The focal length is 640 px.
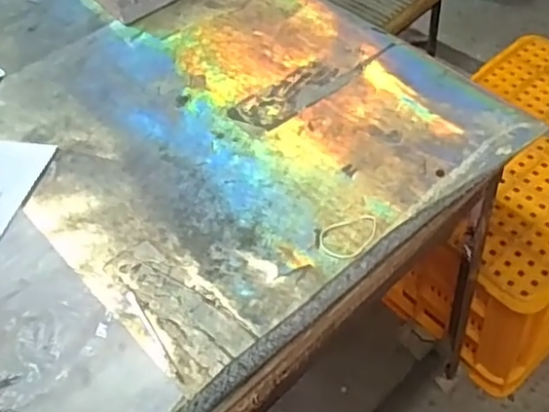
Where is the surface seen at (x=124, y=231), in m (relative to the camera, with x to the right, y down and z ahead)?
(-0.136, 0.022, 0.587)

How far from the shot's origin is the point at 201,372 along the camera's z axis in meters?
0.50

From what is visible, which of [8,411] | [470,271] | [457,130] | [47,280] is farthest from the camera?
[470,271]

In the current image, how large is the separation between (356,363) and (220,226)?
1.792 feet

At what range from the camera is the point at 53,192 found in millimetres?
619

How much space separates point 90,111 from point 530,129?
447mm

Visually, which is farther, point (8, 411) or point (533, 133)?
point (533, 133)

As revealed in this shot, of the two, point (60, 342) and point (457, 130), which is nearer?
point (60, 342)

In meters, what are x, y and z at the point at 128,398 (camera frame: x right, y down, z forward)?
(-0.107, 0.140, 0.486)

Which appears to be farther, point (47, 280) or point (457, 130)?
point (457, 130)

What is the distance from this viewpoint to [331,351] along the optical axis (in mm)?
1036

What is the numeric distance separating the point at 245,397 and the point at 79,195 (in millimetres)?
253

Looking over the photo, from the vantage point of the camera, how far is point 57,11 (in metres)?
0.81

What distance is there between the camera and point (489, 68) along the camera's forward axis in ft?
3.46

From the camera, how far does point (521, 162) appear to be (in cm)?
93.7

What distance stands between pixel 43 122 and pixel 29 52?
0.12 m

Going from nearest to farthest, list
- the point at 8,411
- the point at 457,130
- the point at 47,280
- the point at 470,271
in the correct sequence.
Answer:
1. the point at 8,411
2. the point at 47,280
3. the point at 457,130
4. the point at 470,271

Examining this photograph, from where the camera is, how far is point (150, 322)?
522mm

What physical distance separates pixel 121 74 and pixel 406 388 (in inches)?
23.54

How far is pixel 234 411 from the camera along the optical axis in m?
0.49

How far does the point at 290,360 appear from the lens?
512mm

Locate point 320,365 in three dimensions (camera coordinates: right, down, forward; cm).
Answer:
(7.4, 25.1, 103.7)

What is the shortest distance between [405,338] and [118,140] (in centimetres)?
60.8
